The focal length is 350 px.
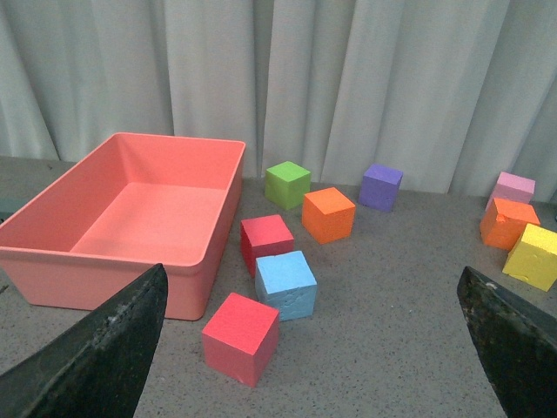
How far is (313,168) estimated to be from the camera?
0.719m

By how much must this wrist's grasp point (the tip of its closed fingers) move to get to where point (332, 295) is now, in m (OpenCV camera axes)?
(0.062, 0.091, 0.366)

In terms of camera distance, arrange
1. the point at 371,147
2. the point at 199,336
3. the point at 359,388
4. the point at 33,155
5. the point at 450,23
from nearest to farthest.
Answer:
1. the point at 359,388
2. the point at 199,336
3. the point at 450,23
4. the point at 371,147
5. the point at 33,155

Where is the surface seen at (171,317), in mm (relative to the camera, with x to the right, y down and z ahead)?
(-128, 124, 417)

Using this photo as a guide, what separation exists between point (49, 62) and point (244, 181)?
1.420 feet

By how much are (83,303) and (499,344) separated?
443 millimetres

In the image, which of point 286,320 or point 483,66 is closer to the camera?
point 286,320

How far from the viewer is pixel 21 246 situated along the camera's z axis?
41.0 cm

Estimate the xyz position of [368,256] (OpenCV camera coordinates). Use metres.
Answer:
(0.140, 0.066, 0.540)

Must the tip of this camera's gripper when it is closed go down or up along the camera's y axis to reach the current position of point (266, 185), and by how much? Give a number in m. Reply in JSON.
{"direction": "up", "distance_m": 0.071}

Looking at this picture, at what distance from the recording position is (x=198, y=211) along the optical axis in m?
0.610

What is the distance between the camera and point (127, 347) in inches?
3.00

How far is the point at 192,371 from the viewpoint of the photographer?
367 mm

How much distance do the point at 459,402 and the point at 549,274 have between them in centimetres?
25.7

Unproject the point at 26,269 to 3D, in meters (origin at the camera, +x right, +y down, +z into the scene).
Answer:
(-0.278, 0.061, 0.380)

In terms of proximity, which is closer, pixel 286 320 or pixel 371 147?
pixel 286 320

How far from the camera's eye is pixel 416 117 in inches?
24.96

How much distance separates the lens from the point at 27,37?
63.1cm

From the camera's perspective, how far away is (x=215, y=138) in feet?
2.267

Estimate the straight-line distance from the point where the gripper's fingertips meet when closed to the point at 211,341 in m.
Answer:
0.274

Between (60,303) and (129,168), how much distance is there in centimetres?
31.3

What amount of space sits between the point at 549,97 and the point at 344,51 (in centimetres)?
37.6

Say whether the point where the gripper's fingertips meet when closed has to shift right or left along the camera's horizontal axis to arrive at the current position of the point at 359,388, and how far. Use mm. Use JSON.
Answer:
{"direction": "right", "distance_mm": 74}

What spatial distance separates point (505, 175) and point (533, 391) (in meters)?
0.698

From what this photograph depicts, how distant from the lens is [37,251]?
360 mm

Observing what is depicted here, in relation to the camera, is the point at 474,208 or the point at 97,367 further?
the point at 474,208

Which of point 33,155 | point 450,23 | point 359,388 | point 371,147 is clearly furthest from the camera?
point 33,155
